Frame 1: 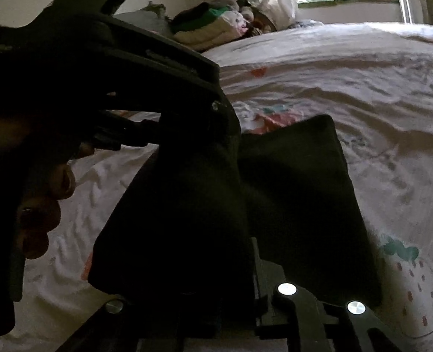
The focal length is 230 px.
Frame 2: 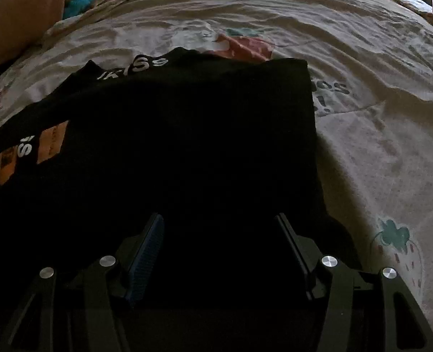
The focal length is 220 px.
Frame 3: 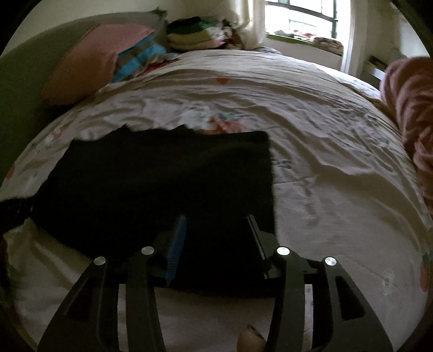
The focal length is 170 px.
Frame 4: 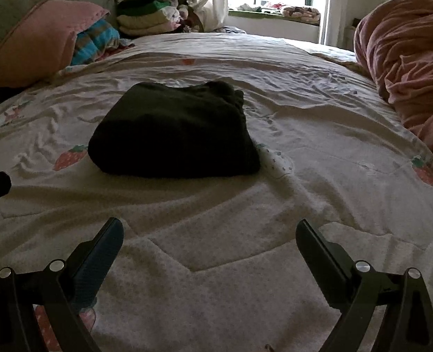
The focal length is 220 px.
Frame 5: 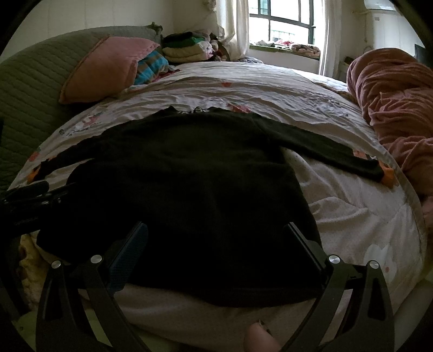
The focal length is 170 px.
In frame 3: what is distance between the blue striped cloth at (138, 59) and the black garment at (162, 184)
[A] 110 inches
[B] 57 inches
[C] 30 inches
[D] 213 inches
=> C
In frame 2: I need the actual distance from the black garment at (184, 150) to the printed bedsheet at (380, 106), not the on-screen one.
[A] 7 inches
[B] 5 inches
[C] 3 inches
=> A
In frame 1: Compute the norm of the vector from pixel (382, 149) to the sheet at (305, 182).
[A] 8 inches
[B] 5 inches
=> B
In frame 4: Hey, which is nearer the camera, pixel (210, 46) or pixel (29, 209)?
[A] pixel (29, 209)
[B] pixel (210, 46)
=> A
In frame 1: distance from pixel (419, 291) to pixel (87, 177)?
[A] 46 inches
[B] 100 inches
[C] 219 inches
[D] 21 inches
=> D
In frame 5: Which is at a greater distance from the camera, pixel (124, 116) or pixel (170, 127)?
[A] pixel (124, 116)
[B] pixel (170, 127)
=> A
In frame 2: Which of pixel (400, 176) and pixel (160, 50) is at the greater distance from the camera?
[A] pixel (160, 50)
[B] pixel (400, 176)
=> A
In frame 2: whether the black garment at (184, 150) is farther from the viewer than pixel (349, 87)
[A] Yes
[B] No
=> B
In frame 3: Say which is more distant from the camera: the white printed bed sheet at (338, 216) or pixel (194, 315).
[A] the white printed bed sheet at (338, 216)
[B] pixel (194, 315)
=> A
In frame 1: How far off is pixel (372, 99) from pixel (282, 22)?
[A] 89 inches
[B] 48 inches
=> A
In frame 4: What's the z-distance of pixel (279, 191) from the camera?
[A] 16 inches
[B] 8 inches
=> B
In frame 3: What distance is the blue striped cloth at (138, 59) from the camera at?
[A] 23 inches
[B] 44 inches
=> A
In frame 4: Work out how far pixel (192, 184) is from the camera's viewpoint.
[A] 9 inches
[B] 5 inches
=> A
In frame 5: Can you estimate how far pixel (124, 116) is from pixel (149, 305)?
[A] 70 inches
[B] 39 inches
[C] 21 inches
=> C
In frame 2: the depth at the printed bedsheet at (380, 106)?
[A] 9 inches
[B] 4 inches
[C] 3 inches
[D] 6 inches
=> D
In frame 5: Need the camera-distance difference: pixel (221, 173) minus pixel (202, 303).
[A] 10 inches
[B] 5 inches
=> B
